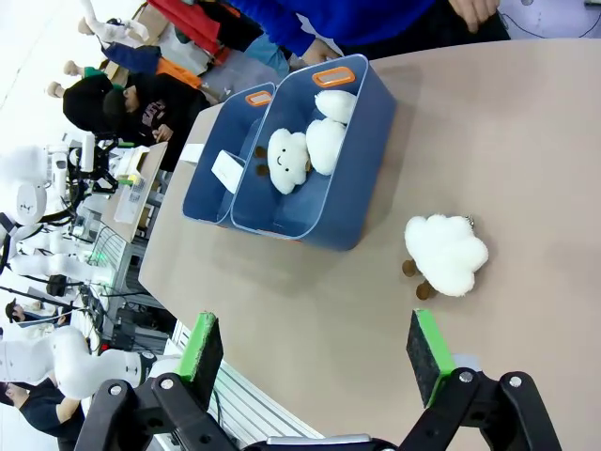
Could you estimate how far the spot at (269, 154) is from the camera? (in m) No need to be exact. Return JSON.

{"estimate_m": 0.54}

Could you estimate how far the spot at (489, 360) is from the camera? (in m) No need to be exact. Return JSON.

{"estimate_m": 0.29}

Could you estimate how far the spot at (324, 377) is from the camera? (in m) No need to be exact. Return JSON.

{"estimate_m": 0.43}

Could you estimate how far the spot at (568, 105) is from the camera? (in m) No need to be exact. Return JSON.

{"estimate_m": 0.29}

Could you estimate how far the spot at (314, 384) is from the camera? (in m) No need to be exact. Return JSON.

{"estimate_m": 0.44}

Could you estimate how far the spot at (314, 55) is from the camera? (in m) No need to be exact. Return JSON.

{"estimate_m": 0.69}

